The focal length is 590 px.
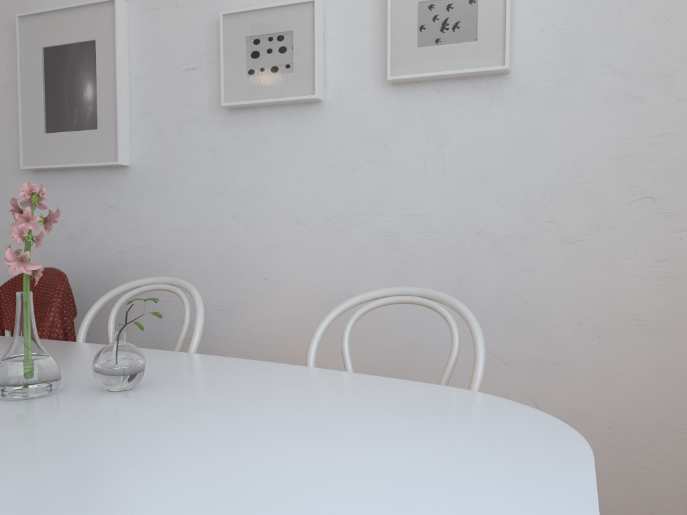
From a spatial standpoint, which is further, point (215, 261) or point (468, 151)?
point (215, 261)

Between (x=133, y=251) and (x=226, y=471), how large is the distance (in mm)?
1441

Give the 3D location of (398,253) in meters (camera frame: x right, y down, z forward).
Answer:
(0.15, -0.04, 1.63)

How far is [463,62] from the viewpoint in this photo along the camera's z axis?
150 cm

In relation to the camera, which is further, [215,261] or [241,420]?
[215,261]

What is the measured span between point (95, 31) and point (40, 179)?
1.81 ft

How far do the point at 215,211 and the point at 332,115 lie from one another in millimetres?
471

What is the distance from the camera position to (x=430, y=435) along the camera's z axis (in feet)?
2.54

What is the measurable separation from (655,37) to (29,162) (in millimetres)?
1923

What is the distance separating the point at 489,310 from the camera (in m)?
1.55

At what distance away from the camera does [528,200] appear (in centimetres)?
150

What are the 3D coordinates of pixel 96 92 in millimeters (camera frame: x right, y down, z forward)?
(-797, -567, 1919)

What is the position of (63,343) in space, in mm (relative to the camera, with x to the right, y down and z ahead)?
(-665, 180, 1412)

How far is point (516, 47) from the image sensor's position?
1.49 metres

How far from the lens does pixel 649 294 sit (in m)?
1.42

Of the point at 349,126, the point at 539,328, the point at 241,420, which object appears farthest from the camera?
the point at 349,126

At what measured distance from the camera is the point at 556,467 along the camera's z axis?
67 cm

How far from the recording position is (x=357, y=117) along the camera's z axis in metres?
1.65

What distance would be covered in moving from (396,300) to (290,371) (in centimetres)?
29

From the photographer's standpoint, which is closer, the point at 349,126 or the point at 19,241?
the point at 19,241

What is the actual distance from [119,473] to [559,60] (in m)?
1.34

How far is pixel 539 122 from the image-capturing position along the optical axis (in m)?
1.49

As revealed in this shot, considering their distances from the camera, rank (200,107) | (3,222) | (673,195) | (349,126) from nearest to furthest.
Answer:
(673,195) < (349,126) < (200,107) < (3,222)
